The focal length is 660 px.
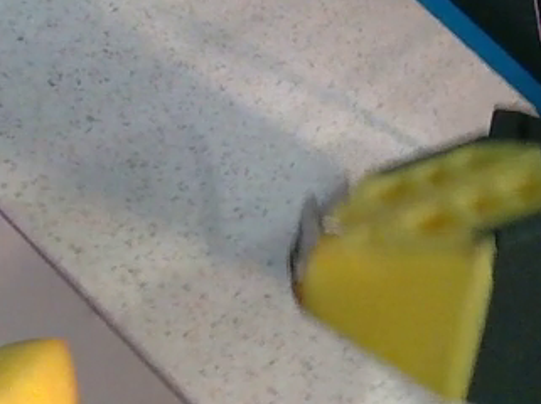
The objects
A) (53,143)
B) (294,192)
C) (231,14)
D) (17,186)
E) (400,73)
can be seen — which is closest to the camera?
(17,186)

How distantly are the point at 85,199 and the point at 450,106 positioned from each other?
1.099 feet

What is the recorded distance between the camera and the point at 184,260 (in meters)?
0.362

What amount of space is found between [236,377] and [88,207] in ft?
0.383

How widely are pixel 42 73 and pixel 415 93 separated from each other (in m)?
0.301

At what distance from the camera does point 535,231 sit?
0.123m

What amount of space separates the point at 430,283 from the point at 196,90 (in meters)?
0.334

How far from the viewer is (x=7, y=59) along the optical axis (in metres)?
0.383

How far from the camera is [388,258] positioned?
0.416ft

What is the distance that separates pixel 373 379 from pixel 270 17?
291 mm

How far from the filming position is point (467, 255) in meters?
0.121

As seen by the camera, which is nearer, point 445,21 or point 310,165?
point 310,165

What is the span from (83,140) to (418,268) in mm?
288

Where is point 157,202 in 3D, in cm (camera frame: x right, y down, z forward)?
(-6.3, 0.0, 37.5)

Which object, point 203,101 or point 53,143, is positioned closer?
point 53,143

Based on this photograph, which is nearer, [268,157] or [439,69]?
[268,157]

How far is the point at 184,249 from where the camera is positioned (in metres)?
0.366

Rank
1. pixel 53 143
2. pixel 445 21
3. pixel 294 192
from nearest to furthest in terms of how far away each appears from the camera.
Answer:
pixel 53 143
pixel 294 192
pixel 445 21

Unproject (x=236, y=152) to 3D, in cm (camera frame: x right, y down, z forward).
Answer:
(-2.1, -3.2, 42.1)

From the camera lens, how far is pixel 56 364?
92 millimetres

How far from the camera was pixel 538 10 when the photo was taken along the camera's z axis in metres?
0.161

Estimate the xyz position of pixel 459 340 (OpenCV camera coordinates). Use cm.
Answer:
(3.6, 2.6, 12.4)

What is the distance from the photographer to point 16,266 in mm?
230
